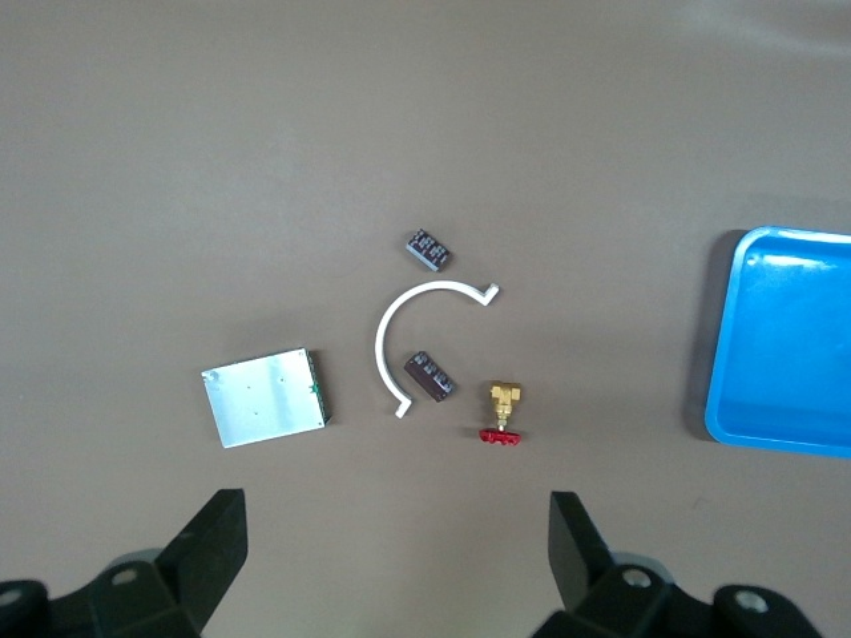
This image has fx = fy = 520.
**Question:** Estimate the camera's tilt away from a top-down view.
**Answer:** roughly 6 deg

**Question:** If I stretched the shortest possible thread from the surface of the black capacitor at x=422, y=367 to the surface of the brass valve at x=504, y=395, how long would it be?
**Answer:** roughly 4.5 cm

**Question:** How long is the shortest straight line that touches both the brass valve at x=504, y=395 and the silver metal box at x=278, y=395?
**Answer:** roughly 19.7 cm

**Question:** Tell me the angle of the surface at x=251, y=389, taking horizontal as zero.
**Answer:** roughly 1 deg

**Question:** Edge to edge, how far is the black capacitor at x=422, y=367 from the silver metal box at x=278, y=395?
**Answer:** roughly 10.4 cm

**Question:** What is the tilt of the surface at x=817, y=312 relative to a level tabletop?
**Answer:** roughly 0 deg

